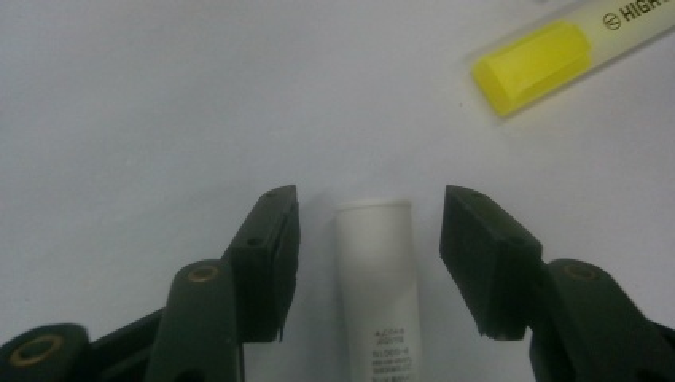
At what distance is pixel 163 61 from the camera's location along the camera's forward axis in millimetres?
127

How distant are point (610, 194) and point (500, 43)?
0.077 metres

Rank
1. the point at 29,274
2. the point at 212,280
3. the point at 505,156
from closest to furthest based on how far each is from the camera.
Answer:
1. the point at 212,280
2. the point at 29,274
3. the point at 505,156

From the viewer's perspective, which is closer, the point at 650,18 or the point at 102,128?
the point at 102,128

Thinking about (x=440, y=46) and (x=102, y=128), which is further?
(x=440, y=46)

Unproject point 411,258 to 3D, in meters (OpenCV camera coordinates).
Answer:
(0.022, 0.020, 0.102)

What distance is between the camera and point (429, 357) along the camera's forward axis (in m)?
0.119

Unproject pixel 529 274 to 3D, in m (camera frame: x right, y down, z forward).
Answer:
(0.039, 0.017, 0.069)

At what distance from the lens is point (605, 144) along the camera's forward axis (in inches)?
5.67

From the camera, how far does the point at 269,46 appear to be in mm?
134

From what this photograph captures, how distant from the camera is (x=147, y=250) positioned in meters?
0.115

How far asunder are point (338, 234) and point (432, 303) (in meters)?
0.046

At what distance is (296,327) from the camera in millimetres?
116

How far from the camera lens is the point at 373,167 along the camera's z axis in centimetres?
13.0

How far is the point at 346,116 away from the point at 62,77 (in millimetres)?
102

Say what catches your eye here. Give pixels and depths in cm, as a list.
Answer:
- white marker (376, 279): 9.8 cm
- yellow highlighter (550, 61): 13.2 cm

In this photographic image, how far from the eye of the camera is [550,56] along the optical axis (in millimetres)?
132

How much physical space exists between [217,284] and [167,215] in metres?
0.068
